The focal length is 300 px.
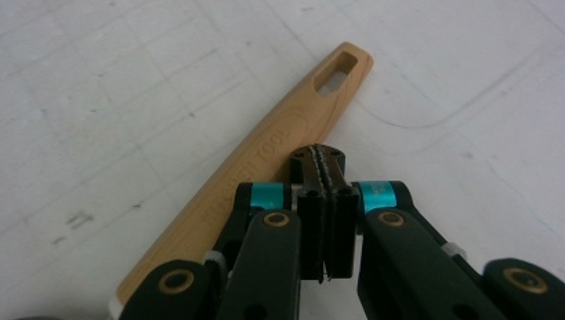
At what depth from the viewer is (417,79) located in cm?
12.7

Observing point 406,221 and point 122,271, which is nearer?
point 406,221

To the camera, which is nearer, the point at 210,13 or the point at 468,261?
the point at 468,261

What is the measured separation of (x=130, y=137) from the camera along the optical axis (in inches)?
4.61

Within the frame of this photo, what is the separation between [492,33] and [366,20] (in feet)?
0.186

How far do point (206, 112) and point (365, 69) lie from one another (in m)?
0.067

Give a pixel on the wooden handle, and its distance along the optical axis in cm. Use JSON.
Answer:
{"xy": [267, 156], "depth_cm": 9.3}

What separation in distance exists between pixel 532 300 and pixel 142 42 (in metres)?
0.148

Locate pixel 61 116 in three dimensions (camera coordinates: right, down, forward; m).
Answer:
(-0.088, -0.017, 0.119)

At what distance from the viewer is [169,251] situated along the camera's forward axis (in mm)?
82

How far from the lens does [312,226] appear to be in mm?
75

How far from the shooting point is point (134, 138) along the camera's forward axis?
0.117m

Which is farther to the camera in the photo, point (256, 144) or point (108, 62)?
point (108, 62)

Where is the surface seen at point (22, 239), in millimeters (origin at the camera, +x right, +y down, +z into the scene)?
(-92, 28, 106)

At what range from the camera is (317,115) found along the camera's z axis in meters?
0.095

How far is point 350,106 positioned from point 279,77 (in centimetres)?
3.2

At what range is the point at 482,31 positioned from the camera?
0.438 ft

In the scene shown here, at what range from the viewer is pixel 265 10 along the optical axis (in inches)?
5.26
